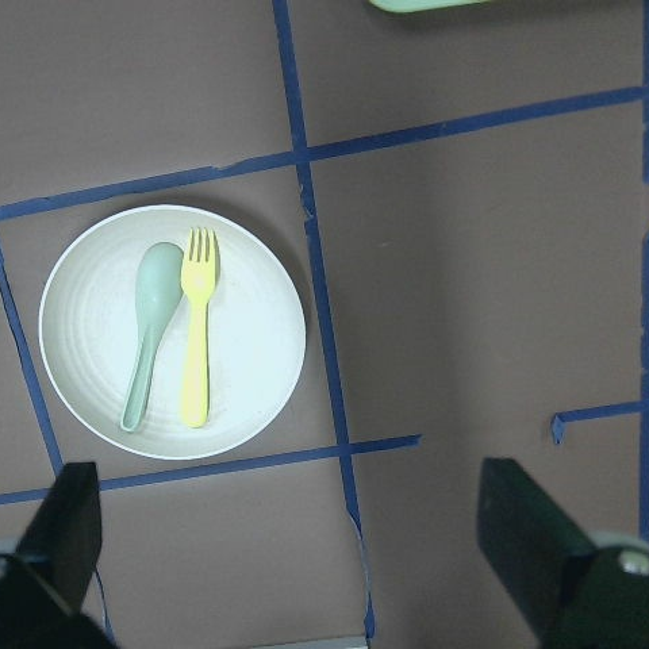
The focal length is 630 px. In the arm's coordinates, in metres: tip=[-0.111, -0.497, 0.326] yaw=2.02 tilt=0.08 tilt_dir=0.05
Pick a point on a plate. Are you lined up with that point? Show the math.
Plate: at (250, 360)
Where the gripper would land: (280, 261)
Offset right in the picture ~ -0.023 m
Offset up in the picture ~ -0.082 m
Picture right, in the arm's axes = (cos(yaw), sin(yaw)) = (cos(2.02), sin(2.02)) = (-0.434, 0.901)
Picture up, in the arm's axes = (-sin(yaw), cos(yaw)) = (-0.901, -0.434)
Move = offset right * picture right + offset up * picture up = -0.023 * (-0.434, 0.901) + (-0.082) * (-0.901, -0.434) = (0.084, 0.015) m
Goal = tip + move = (-0.111, -0.497) + (0.084, 0.015) = (-0.027, -0.482) m
Distance to move = sqrt(0.084**2 + 0.015**2) = 0.085 m
Lined up (within 0.02 m)? 0.085 >= 0.02, so no
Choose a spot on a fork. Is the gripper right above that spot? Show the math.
Fork: at (196, 337)
Where the gripper would land: (280, 261)
Offset right in the picture ~ -0.063 m
Offset up in the picture ~ -0.060 m
Picture right, in the arm's axes = (cos(yaw), sin(yaw)) = (cos(2.02), sin(2.02)) = (-0.434, 0.901)
Picture up, in the arm's axes = (-sin(yaw), cos(yaw)) = (-0.901, -0.434)
Move = offset right * picture right + offset up * picture up = -0.063 * (-0.434, 0.901) + (-0.060) * (-0.901, -0.434) = (0.081, -0.031) m
Goal = tip + move = (-0.111, -0.497) + (0.081, -0.031) = (-0.030, -0.528) m
Distance to move = sqrt(0.081**2 + (-0.031)**2) = 0.087 m
Lined up (within 0.02 m)? 0.087 >= 0.02, so no
